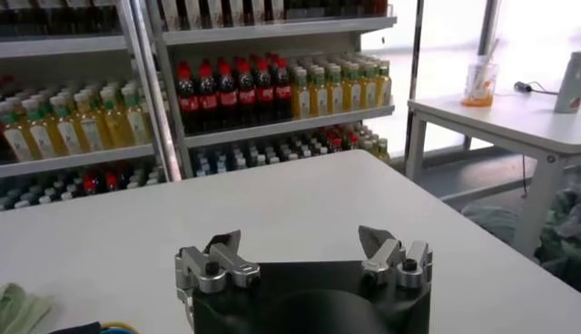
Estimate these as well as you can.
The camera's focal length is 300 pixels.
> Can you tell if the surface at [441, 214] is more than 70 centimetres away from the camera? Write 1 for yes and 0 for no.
0
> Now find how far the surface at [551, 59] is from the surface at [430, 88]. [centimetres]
104.7 centimetres or so.
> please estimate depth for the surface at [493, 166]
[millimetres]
Its depth is about 2271 millimetres.
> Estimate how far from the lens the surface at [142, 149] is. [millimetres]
About 1058 millimetres from the camera.
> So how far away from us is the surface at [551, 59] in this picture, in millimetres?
The surface at [551, 59] sits about 2250 millimetres away.
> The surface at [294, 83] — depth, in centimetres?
Around 118.9 centimetres.
